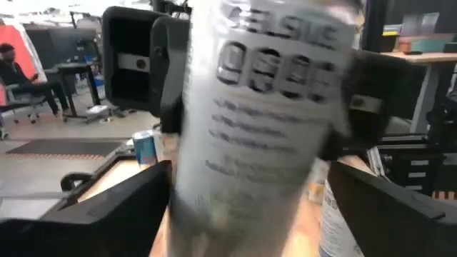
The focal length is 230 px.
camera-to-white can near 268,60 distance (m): 0.058
